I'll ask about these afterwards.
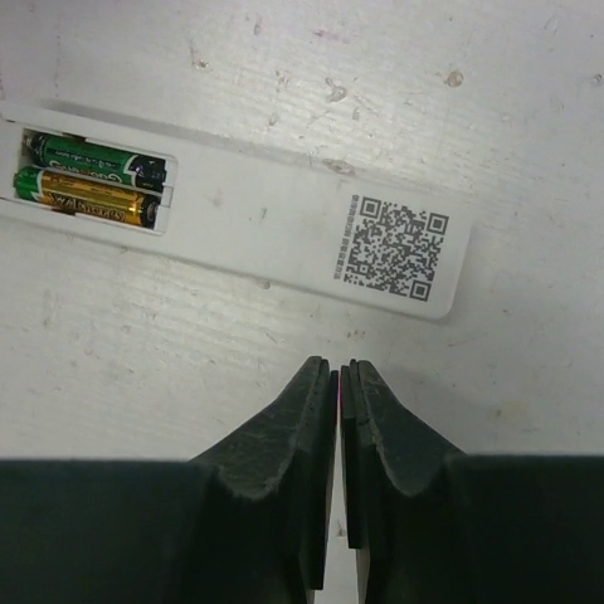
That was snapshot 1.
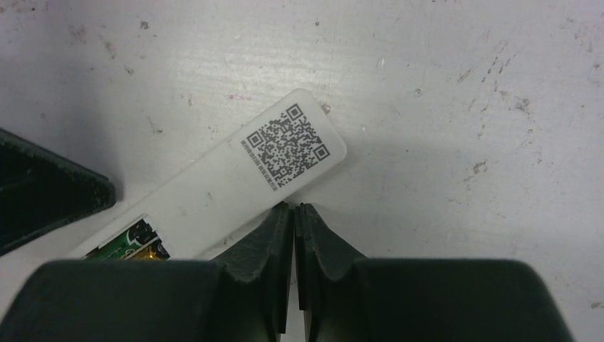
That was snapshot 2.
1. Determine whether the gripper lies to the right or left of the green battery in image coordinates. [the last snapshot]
right
